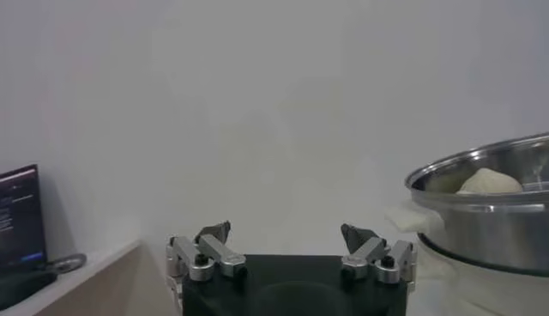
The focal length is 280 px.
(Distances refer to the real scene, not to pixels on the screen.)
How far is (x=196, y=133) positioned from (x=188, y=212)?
0.612 feet

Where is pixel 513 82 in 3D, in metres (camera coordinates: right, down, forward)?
(0.517, -0.172, 0.607)

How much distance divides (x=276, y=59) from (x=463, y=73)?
40.9 cm

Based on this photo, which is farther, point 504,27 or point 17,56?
point 17,56

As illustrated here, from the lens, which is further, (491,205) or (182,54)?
(182,54)

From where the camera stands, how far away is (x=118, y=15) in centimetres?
65.3

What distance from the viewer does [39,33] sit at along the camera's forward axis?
2.195 ft

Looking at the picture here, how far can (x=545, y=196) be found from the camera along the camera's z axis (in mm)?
232

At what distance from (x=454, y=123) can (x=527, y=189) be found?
227 mm

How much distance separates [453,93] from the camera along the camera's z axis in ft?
2.016

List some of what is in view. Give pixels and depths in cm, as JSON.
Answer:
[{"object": "baozi", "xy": [489, 180], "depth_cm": 41.3}]

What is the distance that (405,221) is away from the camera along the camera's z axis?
333 millimetres

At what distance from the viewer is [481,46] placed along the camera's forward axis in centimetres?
60.5

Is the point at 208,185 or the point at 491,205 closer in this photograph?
the point at 491,205

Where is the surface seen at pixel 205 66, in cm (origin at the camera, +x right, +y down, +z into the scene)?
(-15.8, -21.9, 64.5)

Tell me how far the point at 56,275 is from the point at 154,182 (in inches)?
9.89

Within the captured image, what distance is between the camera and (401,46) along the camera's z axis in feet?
2.015

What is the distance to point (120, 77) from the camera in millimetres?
661
